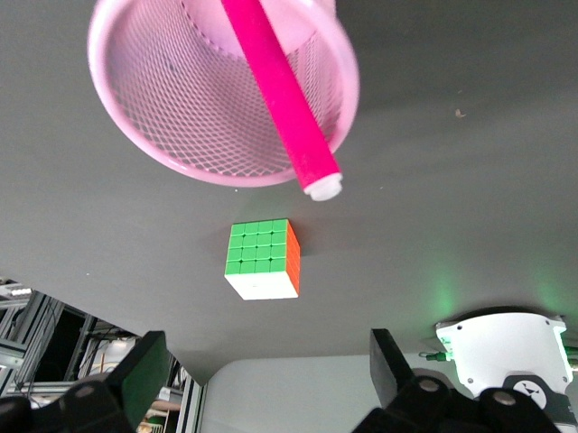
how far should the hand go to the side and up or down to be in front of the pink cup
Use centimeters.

4.4cm to the left, then 11.7cm up

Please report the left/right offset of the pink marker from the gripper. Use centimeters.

0.6cm to the right

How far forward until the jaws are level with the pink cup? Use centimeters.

roughly 0.5cm

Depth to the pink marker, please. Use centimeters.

roughly 12.5cm

